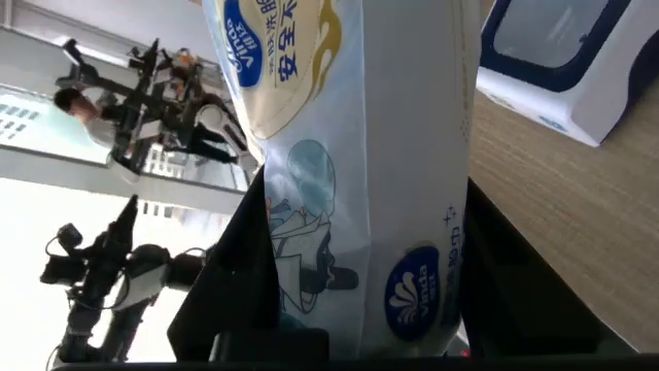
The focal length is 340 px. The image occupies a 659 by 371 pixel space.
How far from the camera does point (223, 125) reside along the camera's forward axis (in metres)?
1.81

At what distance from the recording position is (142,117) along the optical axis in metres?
1.53

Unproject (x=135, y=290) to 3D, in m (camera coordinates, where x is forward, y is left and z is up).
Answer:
(0.741, 0.427, -0.244)

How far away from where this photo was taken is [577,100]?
0.20 m

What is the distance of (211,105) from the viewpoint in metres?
1.81

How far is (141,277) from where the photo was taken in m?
0.74

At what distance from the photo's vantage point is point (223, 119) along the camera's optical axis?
1820 mm

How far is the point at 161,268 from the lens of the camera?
74.9 cm

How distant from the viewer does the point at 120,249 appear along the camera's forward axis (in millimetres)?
735

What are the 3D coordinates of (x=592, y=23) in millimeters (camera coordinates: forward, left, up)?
(197, -157, 93)

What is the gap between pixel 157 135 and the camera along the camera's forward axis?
1573 mm

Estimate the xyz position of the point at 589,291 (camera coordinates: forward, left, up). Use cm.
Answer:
(20.2, -15.9, -6.7)
